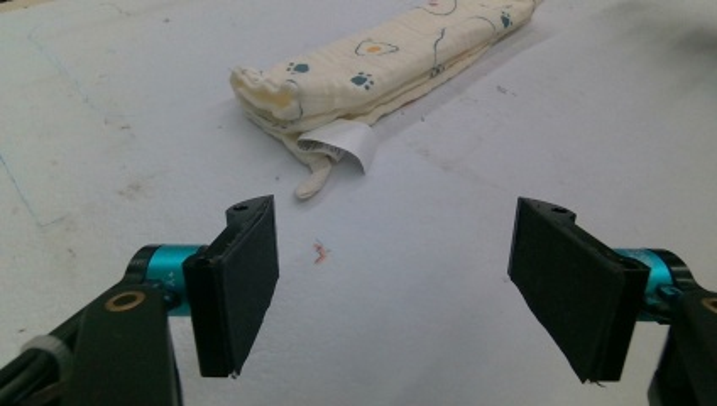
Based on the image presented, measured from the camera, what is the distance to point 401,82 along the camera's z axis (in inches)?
9.35

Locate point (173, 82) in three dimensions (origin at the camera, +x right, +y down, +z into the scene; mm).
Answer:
(-131, -85, 258)

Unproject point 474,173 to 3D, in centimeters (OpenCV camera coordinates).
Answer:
(6.8, -1.7, 21.6)

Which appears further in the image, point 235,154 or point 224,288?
point 235,154

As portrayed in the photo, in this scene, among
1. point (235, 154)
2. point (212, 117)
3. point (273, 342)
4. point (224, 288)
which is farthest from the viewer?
point (212, 117)

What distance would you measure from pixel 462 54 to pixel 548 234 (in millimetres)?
225

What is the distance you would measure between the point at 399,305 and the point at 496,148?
0.126 metres

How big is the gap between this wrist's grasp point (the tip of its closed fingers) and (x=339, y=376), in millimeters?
68

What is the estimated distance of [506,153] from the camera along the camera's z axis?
0.750ft

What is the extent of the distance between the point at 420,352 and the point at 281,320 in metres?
0.059

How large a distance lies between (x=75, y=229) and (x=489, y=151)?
0.753 ft

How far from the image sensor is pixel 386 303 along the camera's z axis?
161 millimetres

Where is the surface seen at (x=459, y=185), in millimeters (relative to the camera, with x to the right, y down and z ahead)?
(57, -10, 208)

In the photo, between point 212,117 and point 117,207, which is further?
point 212,117

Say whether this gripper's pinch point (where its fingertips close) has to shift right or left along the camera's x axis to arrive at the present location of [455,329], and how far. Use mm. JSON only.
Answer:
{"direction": "right", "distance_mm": 32}

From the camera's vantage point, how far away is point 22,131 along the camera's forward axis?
8.59 inches

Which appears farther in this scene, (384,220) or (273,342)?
(384,220)

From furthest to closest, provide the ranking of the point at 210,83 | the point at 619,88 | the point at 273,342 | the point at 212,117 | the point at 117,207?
the point at 619,88 → the point at 210,83 → the point at 212,117 → the point at 117,207 → the point at 273,342

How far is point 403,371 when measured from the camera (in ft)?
0.471

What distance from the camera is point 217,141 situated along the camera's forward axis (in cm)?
22.1

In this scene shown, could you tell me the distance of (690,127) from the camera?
0.839 feet

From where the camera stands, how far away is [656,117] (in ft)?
0.858

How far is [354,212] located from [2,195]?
7.12 inches

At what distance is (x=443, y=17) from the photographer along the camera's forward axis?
29.4cm

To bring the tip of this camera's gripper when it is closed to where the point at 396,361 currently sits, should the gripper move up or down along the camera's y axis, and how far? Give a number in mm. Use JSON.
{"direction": "down", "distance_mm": 56}

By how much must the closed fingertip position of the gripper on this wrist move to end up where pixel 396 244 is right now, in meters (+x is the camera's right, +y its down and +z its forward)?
(0.009, 0.013, 0.067)

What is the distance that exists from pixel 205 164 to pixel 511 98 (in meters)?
0.213
